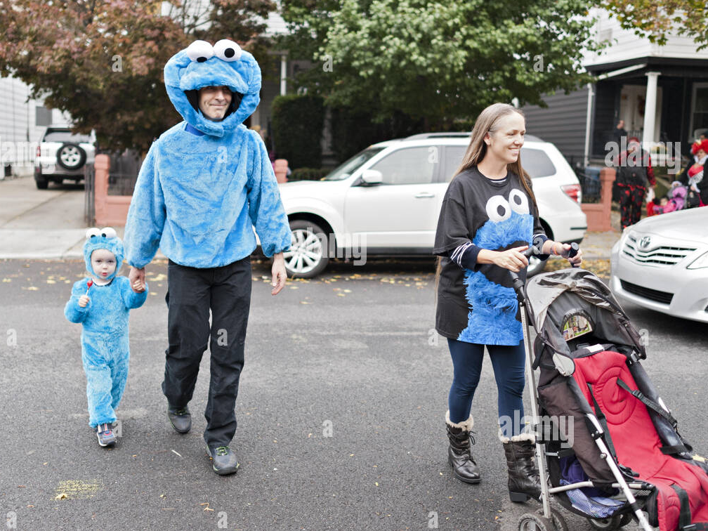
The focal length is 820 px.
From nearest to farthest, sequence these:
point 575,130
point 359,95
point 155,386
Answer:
point 155,386
point 359,95
point 575,130

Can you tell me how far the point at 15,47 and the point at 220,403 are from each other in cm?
1082

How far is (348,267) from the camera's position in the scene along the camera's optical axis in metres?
11.5

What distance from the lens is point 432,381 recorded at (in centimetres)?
611

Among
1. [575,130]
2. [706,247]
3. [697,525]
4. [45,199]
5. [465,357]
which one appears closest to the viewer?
[697,525]

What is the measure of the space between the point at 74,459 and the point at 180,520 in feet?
3.27

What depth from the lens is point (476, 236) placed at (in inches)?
156

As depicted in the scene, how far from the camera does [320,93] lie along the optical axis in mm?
17460

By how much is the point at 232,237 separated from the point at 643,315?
5.65m

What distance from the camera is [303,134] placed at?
67.1 feet

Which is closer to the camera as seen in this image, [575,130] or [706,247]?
[706,247]

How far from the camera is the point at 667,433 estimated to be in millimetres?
3437

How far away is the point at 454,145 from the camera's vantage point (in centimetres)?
1077

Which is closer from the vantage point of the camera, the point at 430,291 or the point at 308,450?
the point at 308,450

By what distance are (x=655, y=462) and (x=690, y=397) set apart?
8.76ft

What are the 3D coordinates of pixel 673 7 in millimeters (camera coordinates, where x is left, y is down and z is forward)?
(-5572, -4497, 14496)

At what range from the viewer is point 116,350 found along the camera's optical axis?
180 inches

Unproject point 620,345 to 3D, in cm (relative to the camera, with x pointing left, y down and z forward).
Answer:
(-117, 35, 362)

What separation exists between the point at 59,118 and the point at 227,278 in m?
26.6

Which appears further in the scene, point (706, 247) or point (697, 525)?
point (706, 247)

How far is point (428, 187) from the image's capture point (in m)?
10.6

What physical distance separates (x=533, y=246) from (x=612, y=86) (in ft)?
75.2

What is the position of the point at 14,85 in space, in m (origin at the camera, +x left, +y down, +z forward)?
(10.64, -5.64, 25.36)
